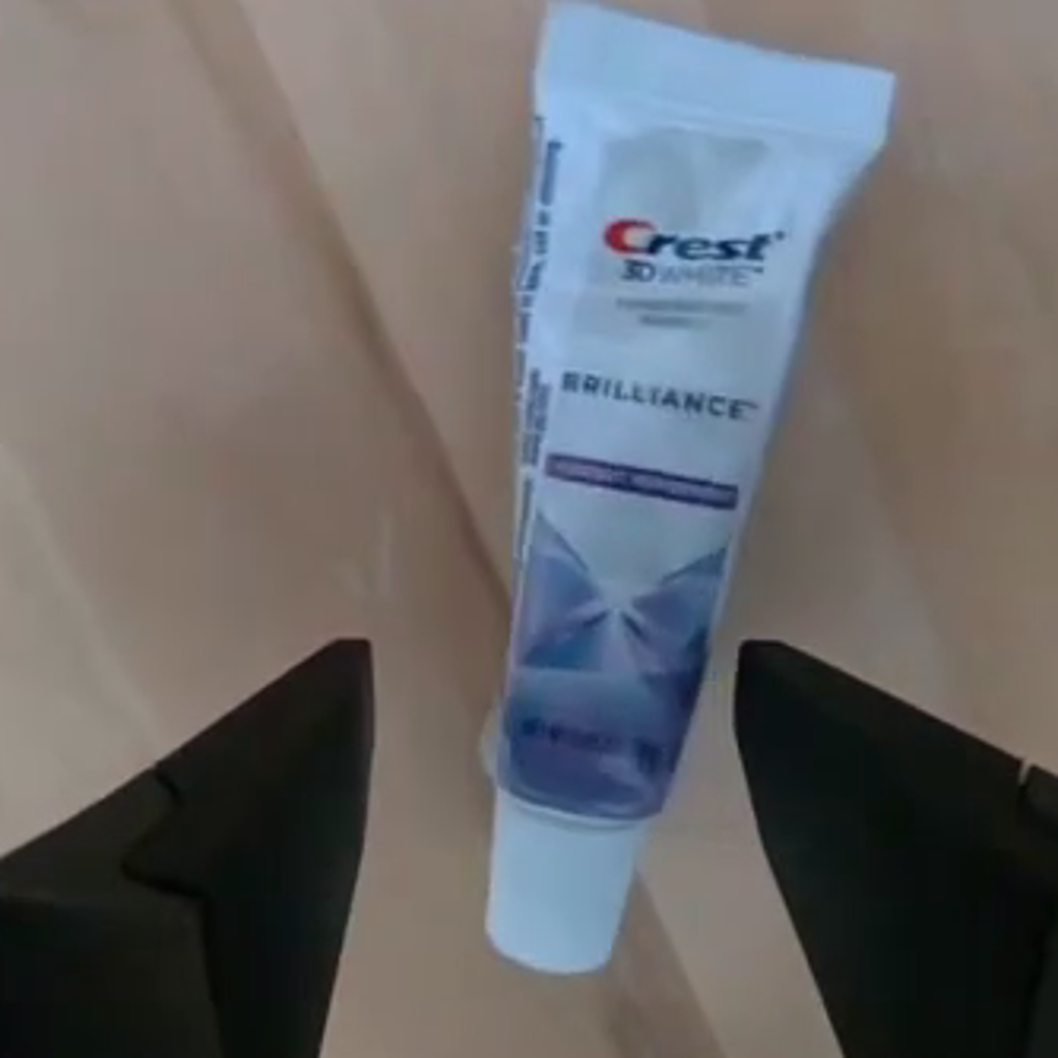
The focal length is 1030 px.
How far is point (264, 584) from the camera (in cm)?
12.3
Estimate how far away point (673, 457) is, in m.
0.10
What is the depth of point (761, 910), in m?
0.14
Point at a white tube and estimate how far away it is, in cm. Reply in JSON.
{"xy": [707, 137], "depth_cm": 10.4}
